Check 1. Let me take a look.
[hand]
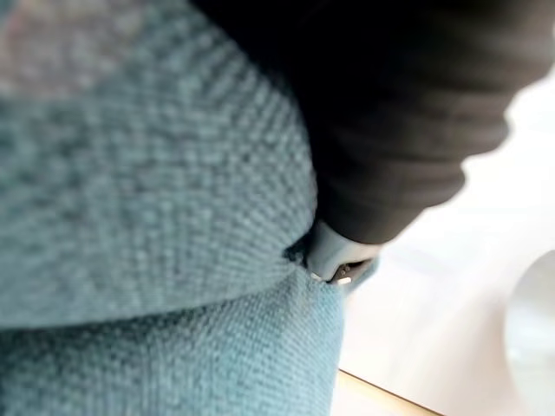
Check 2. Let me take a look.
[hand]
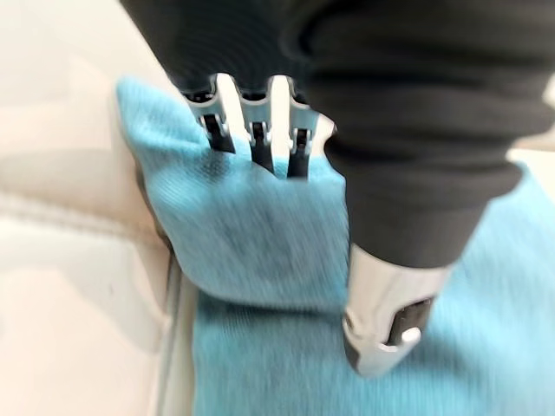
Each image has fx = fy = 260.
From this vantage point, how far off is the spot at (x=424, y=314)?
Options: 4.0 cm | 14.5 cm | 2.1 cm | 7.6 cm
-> 7.6 cm
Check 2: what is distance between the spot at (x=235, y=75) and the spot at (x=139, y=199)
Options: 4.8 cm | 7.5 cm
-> 7.5 cm
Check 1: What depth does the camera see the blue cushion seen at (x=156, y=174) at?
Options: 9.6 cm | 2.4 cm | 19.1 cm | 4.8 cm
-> 4.8 cm
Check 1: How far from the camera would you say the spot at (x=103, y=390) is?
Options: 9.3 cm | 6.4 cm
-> 6.4 cm
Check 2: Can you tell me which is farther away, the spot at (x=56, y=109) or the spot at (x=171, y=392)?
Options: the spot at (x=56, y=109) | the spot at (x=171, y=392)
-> the spot at (x=171, y=392)
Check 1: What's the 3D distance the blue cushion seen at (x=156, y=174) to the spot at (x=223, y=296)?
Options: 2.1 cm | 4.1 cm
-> 4.1 cm
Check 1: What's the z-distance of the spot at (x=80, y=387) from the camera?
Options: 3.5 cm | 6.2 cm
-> 6.2 cm
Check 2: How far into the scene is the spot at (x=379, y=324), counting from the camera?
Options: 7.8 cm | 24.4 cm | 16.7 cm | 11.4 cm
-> 7.8 cm
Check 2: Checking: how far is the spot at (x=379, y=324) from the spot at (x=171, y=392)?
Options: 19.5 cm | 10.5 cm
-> 10.5 cm
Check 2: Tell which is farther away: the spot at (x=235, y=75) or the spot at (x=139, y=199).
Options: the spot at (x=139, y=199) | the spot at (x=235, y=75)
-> the spot at (x=139, y=199)
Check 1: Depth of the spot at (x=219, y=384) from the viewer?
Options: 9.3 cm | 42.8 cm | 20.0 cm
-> 9.3 cm
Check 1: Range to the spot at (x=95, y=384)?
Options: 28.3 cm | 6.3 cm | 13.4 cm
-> 6.3 cm
